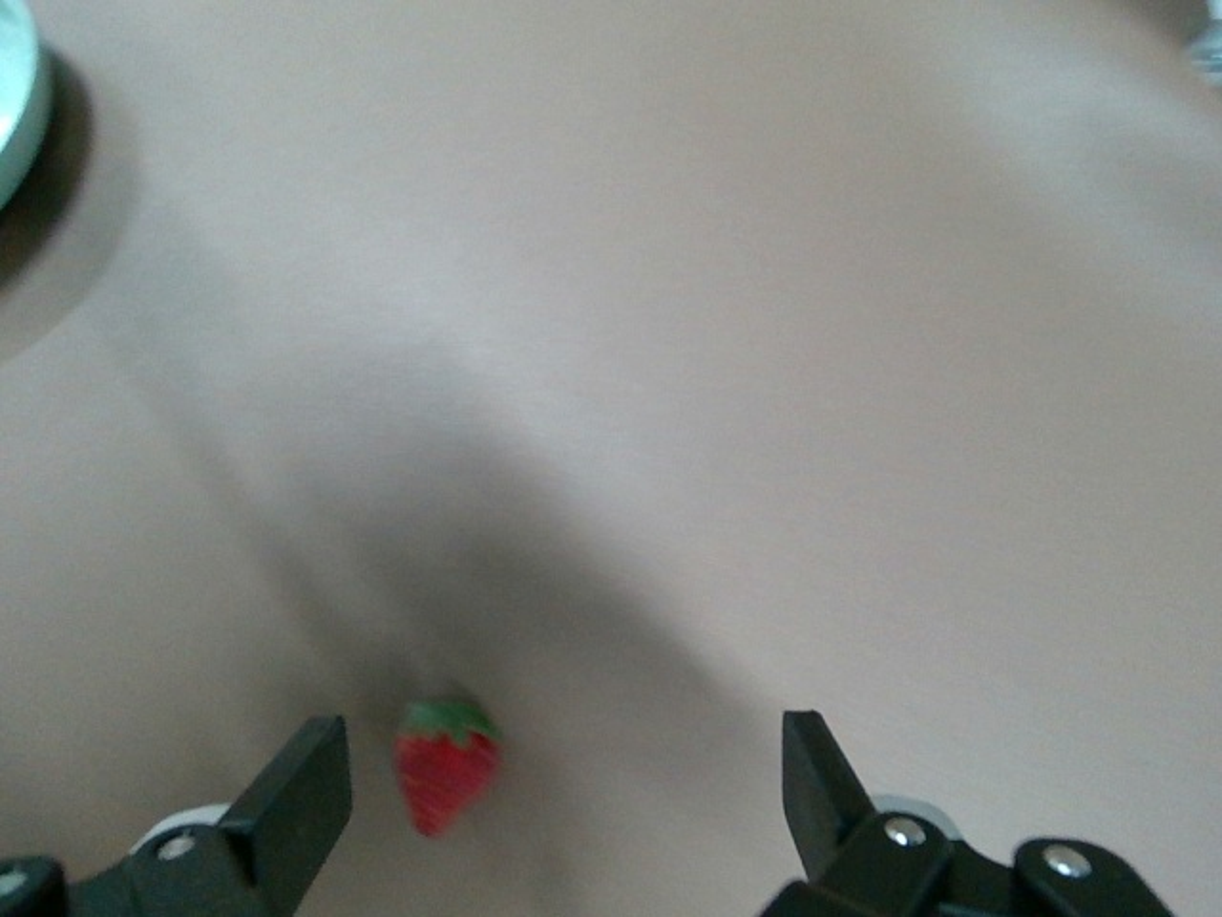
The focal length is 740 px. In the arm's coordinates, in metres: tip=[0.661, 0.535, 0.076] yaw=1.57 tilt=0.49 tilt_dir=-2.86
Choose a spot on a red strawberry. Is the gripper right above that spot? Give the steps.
Red strawberry: at (447, 759)
Where the gripper would land: (616, 730)
Error right in the image ≈ -0.052 m
Error up in the image ≈ -0.008 m
Image right, in the arm's axes = (cos(yaw), sin(yaw)) = (cos(1.57), sin(1.57)) = (0.001, 1.000)
Image up, in the arm's axes = (-sin(yaw), cos(yaw)) = (-1.000, 0.001)
Move = error right × image right + error up × image up = -0.052 × (0.001, 1.000) + (-0.008) × (-1.000, 0.001) = (0.008, -0.052) m
New position = tip + move = (0.661, 0.535) + (0.008, -0.052) = (0.669, 0.483) m
Length of the move = √(0.008² + (-0.052)²) = 0.053 m
Lined up (within 0.02 m)? 0.053 ≥ 0.02, so no
